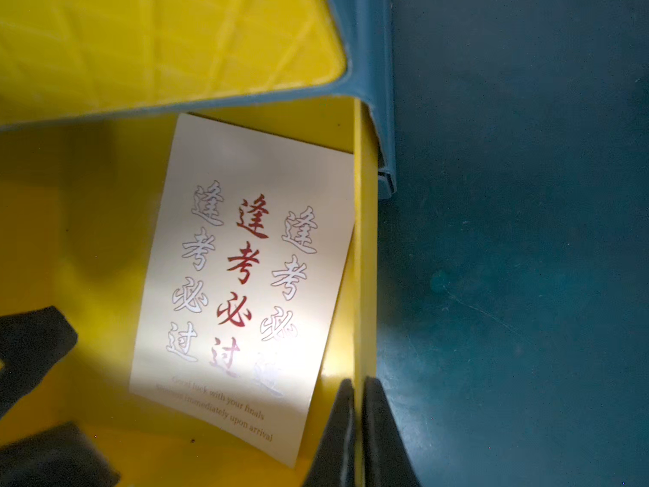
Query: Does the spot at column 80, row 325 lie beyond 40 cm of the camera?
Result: No.
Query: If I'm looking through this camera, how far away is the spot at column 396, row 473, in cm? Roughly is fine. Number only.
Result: 6
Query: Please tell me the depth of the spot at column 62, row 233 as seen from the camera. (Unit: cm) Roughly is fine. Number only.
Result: 18
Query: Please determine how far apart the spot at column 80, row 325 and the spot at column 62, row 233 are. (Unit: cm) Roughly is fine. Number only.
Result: 5
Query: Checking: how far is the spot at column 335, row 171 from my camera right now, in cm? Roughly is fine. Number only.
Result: 13
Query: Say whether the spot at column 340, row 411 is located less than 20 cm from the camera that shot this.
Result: Yes.
